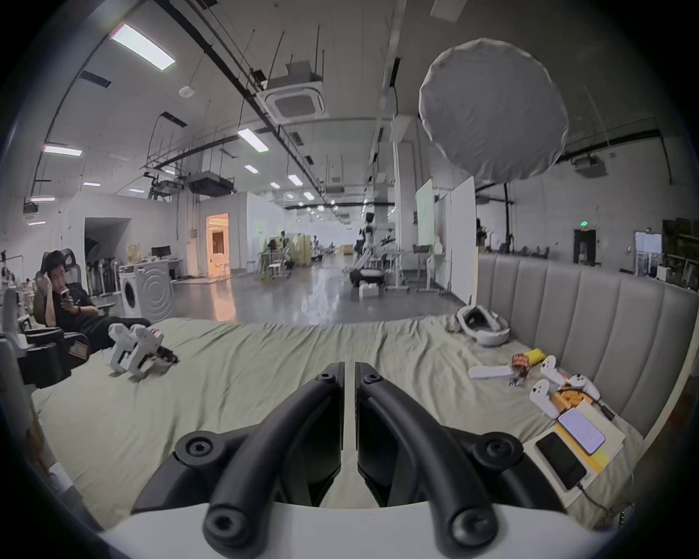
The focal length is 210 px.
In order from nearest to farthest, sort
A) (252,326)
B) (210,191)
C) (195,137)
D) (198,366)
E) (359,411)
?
(359,411) < (198,366) < (252,326) < (195,137) < (210,191)

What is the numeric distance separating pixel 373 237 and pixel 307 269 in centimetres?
326.3

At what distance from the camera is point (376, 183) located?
6860 mm

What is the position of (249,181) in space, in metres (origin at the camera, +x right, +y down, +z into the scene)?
(-3.688, -3.657, 6.555)

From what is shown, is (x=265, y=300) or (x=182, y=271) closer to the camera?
(x=265, y=300)

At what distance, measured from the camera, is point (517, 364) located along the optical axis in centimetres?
50.7

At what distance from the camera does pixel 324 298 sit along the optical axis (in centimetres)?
370.5

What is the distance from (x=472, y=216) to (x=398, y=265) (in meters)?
2.22

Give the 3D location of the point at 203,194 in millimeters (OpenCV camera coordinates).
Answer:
(-5024, -2952, 5599)

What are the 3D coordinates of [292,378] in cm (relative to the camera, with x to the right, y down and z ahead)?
(-17.7, 30.6, 58.6)

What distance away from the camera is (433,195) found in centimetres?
347.6

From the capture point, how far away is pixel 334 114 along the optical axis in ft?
14.90

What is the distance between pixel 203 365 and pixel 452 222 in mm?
3635

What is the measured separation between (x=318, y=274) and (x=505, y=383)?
5754 millimetres

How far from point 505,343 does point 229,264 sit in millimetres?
7612

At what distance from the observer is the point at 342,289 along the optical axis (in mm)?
4282

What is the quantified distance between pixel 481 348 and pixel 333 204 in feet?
22.59

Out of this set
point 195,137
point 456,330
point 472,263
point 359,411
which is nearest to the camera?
point 359,411

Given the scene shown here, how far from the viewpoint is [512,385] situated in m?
0.44

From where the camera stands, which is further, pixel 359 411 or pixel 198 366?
pixel 198 366

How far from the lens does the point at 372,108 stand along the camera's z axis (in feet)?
13.79

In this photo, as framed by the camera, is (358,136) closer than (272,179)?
Yes

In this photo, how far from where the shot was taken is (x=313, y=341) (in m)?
0.85
